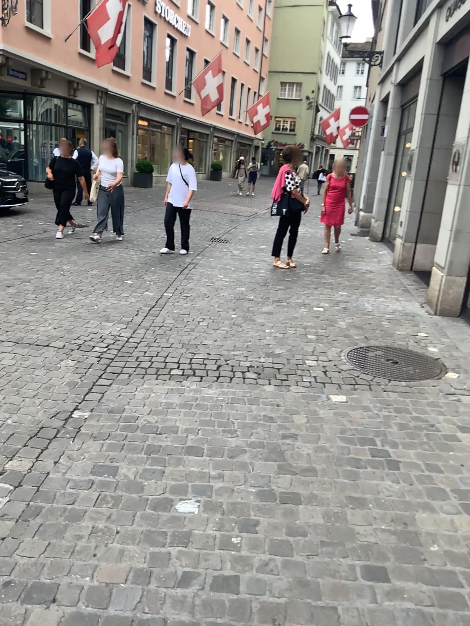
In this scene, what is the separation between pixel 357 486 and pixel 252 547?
2.15ft

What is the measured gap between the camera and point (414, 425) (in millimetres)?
2963

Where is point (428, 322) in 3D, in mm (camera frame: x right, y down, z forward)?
(1864, 160, 4984)

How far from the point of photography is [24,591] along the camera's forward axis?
166cm

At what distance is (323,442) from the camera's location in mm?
2719

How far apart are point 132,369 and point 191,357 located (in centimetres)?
47

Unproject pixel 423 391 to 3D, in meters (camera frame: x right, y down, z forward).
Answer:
(1.26, 0.57, 3.45)

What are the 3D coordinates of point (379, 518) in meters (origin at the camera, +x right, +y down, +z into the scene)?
(0.60, 0.88, 2.15)

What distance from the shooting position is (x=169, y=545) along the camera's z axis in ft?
6.31

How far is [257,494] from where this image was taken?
7.43 feet

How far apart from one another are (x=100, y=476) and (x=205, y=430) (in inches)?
25.4

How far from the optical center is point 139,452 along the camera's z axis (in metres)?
2.52

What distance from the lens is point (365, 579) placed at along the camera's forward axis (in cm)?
181

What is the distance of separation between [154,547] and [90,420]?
3.45 ft

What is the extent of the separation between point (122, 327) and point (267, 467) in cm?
224

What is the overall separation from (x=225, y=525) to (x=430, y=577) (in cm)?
77

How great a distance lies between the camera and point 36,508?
2088mm

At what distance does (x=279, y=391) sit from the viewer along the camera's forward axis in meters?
3.33
